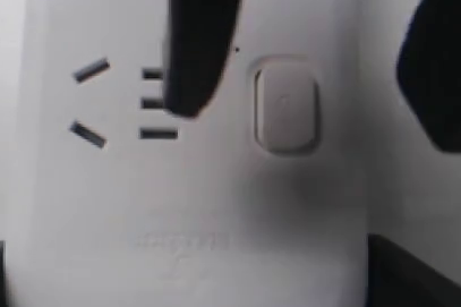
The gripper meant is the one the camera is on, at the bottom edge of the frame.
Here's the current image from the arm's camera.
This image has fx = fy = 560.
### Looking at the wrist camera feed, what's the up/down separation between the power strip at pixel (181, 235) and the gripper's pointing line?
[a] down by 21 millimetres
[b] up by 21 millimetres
b

